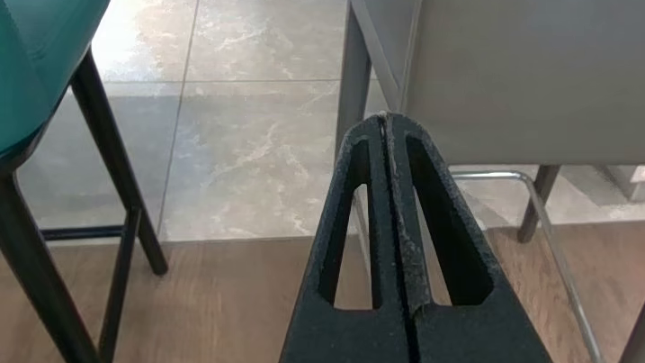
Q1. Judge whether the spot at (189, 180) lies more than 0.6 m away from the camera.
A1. yes

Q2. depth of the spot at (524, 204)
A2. 1.28 m

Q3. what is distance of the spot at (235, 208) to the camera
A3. 1.24 m

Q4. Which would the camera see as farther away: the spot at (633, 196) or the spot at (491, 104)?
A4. the spot at (633, 196)

